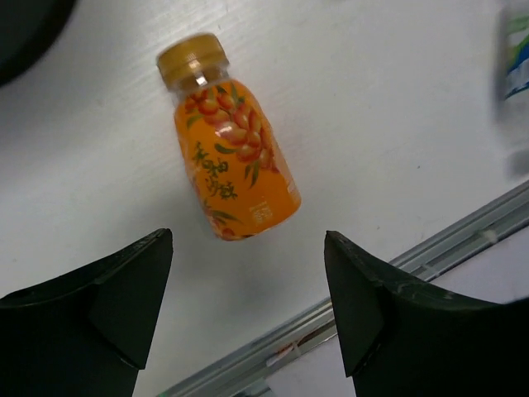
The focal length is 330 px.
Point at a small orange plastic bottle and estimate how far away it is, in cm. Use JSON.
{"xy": [235, 161], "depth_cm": 17.9}
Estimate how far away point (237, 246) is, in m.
0.258
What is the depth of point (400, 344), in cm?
6.8
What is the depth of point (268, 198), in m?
0.187
